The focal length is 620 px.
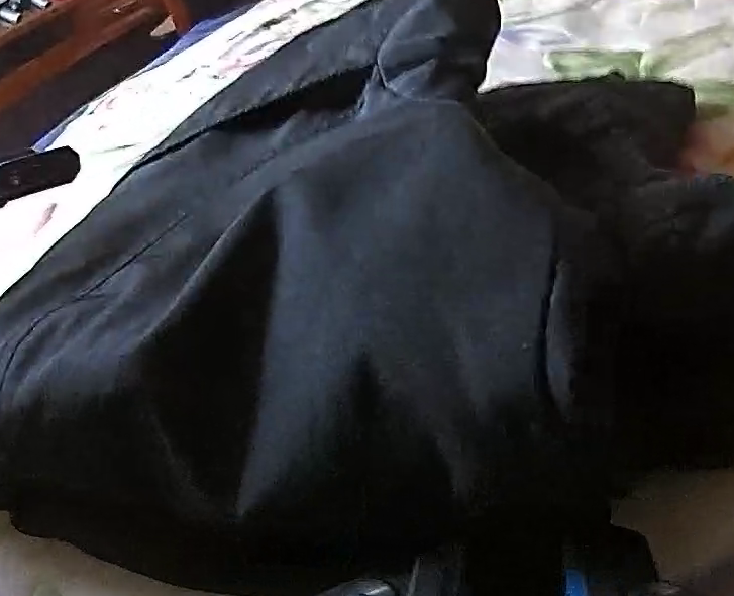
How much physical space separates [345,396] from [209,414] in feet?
0.12

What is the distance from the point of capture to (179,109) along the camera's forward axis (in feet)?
2.06

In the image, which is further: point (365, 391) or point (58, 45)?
point (58, 45)

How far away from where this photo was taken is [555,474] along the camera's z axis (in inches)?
3.63

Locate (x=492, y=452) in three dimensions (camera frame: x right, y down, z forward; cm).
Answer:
(1.9, 2.4, 9.4)

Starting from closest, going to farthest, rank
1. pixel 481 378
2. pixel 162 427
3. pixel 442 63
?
1. pixel 481 378
2. pixel 162 427
3. pixel 442 63

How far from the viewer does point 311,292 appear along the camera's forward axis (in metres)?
0.13

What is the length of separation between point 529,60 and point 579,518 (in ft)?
1.25

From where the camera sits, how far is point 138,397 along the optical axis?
5.01 inches

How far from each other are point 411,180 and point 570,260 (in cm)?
4.2

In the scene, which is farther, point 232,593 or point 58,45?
point 58,45

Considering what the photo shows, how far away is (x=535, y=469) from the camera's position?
0.09m

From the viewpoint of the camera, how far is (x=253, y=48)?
0.79 meters

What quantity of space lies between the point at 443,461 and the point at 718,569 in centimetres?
6.8

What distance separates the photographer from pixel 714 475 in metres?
0.13

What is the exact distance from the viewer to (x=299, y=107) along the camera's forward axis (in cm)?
22.9

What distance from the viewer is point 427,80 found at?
0.19m

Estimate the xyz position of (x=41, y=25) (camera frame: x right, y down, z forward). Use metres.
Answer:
(-0.913, -0.709, 1.417)

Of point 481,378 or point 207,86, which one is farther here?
point 207,86

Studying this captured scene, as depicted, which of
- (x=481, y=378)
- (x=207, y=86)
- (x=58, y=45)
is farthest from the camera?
(x=58, y=45)

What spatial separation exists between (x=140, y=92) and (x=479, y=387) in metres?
0.87

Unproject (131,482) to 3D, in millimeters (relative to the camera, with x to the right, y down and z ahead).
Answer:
(-56, 40, 134)

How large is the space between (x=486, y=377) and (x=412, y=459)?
19mm
